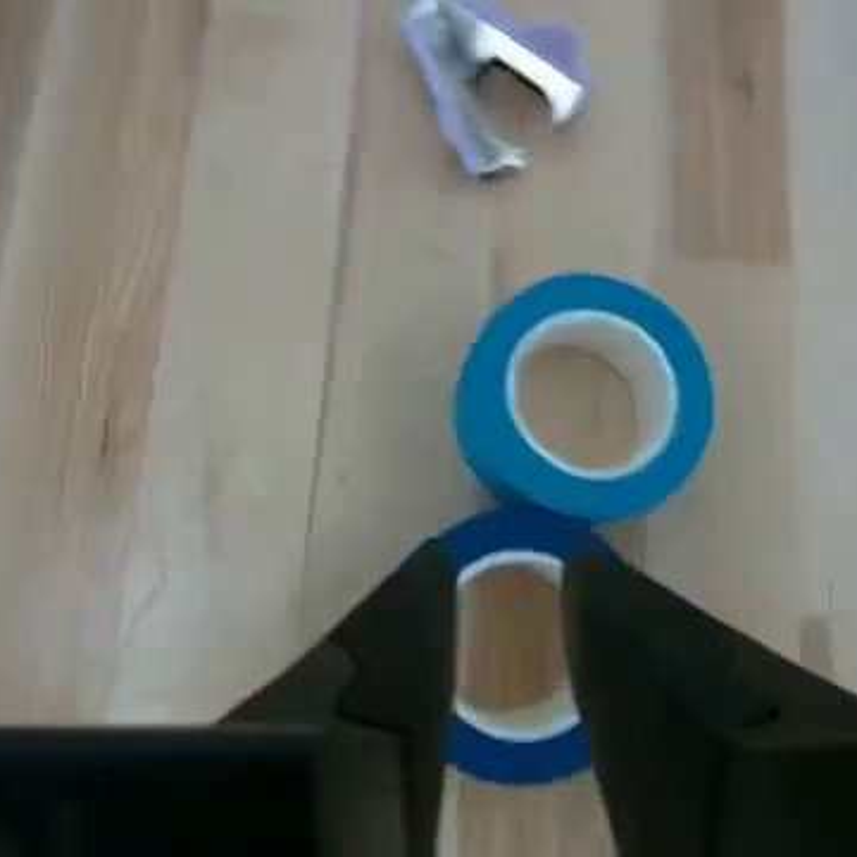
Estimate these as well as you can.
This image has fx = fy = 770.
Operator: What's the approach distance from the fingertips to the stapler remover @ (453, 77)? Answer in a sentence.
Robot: The fingertips would come level with the stapler remover @ (453, 77) after a forward move of 0.141 m.
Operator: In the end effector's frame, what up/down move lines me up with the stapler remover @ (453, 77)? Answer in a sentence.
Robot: The TCP, moving up or down in the end effector's frame to center on the stapler remover @ (453, 77), needs to go 0.077 m up.
